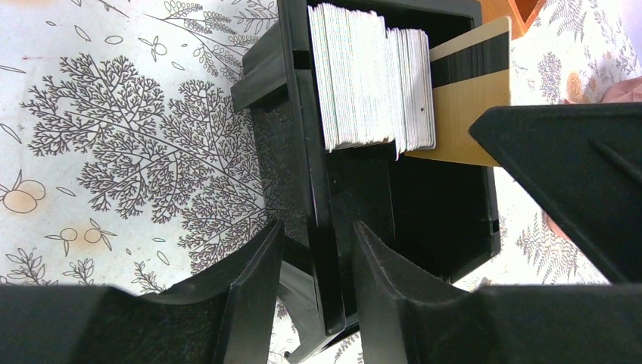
### I need the actual distance from point (434,177) to point (136,66), not the on-screen one. In centimeters, please.
About 18.1 centimetres.

### So which is further, point (501,40) or point (434,177)?
Point (434,177).

### What's the z-distance of point (136,66) from the camera, in centimeters?
About 15.8 centimetres.

### What is the depth value of point (238,51), in centimeters?
About 18.3 centimetres.

### Which sits closer to the camera, point (344,229) or point (81,265), in this frame?
Point (81,265).

### Distance from camera to point (10,179): does it exceed 9 centimetres?
Yes.

